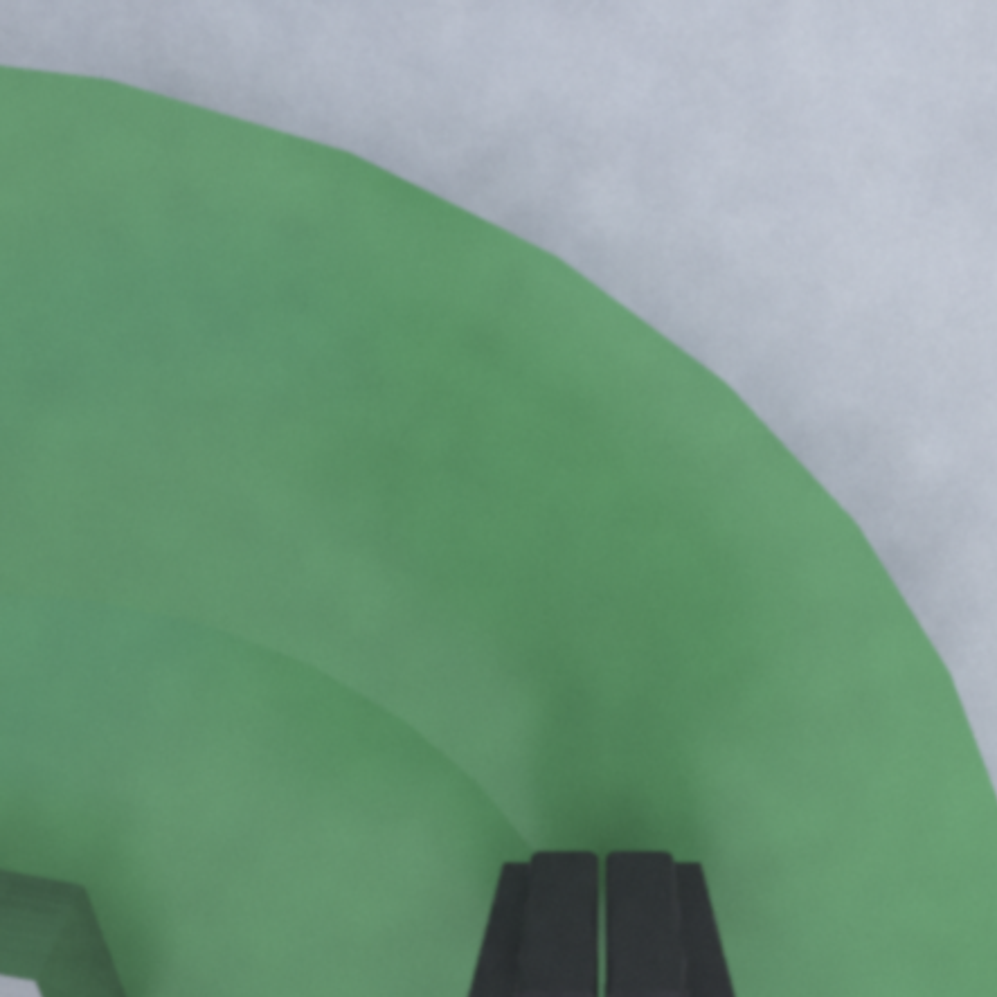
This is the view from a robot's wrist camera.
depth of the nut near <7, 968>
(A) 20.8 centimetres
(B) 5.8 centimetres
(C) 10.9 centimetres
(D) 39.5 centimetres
C
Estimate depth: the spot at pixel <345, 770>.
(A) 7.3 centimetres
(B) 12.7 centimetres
B
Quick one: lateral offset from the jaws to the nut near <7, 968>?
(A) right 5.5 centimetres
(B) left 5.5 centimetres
B
